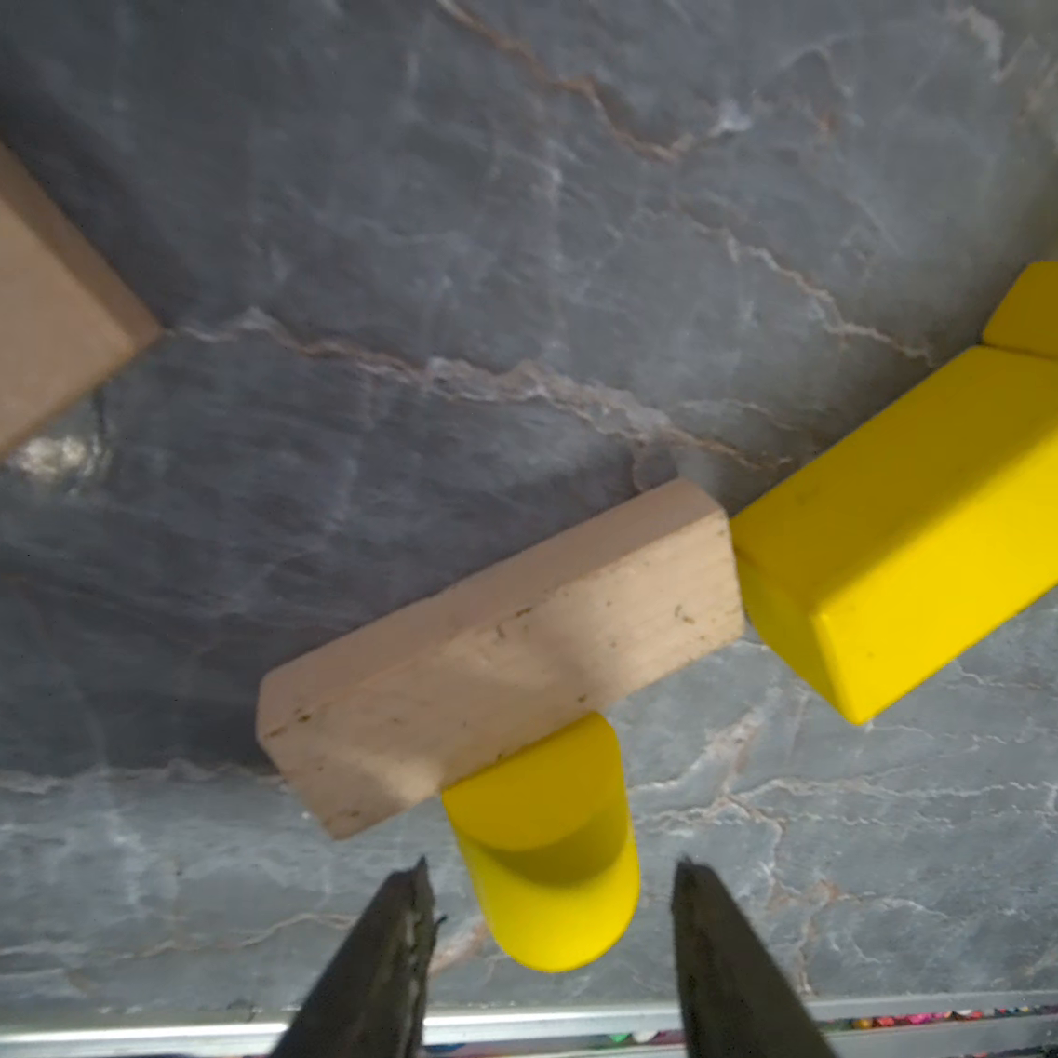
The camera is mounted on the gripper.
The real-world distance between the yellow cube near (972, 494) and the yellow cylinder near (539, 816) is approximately 7.9 cm.
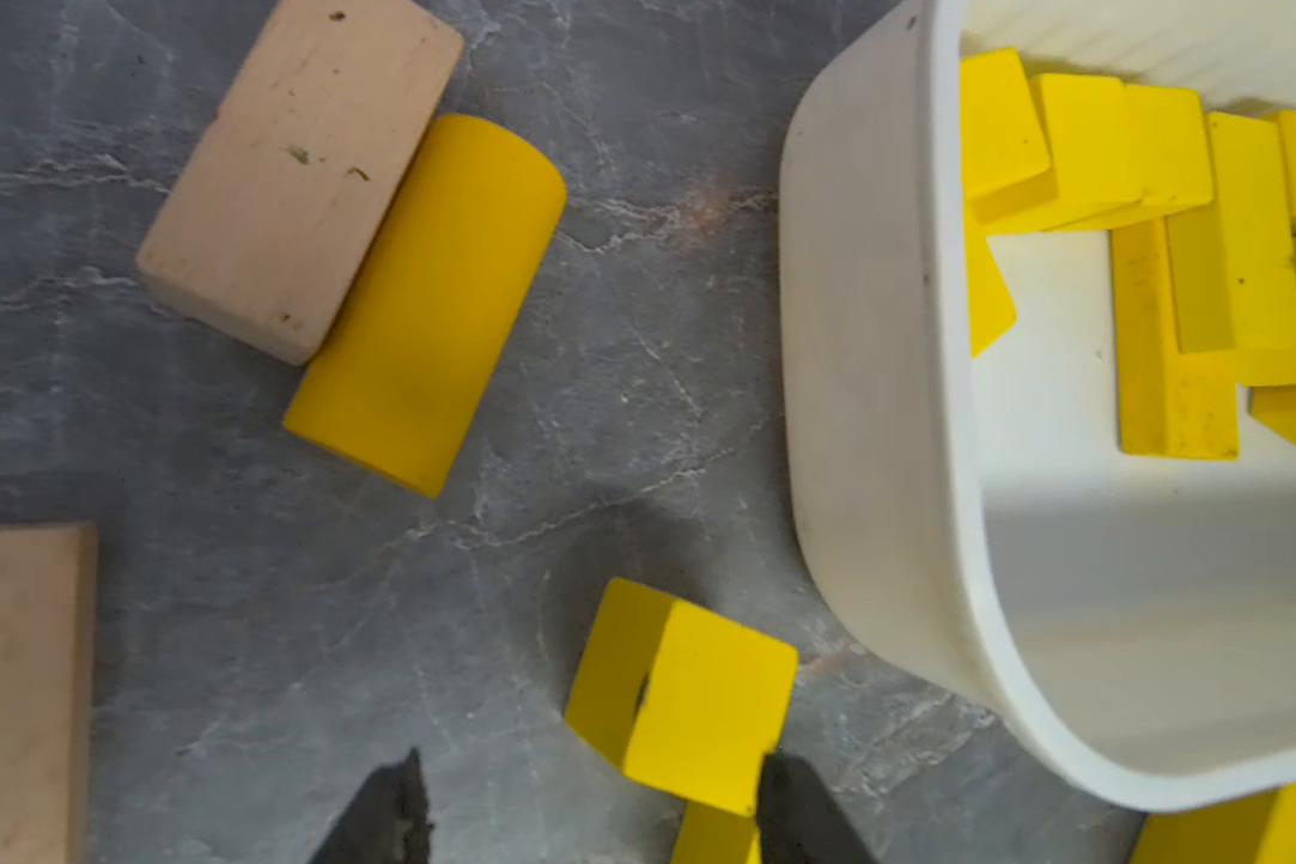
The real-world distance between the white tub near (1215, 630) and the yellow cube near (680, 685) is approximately 17.9 cm.
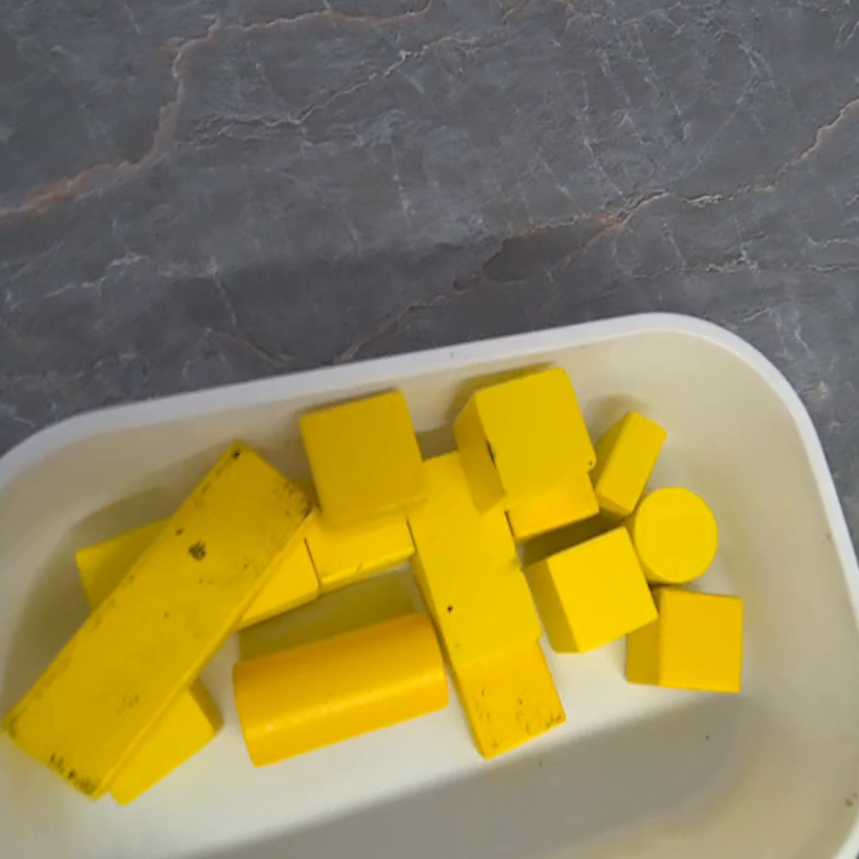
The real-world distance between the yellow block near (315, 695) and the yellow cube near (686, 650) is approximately 11.7 cm.
